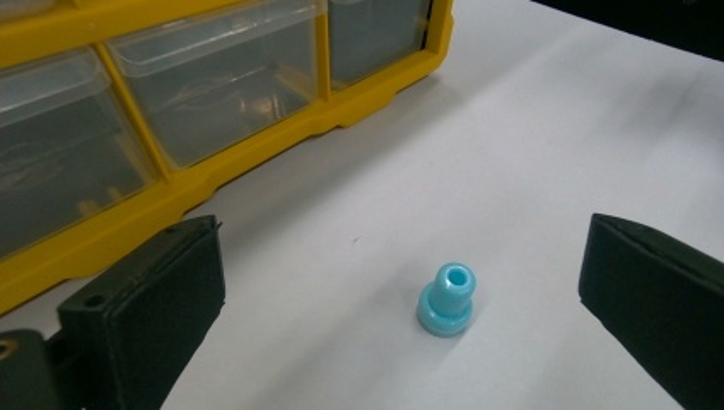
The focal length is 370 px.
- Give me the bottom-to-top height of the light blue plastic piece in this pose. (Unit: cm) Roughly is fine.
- 4 cm
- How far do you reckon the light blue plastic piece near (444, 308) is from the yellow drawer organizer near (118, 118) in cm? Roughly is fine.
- 18 cm
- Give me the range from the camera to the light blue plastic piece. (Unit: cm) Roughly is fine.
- 17 cm
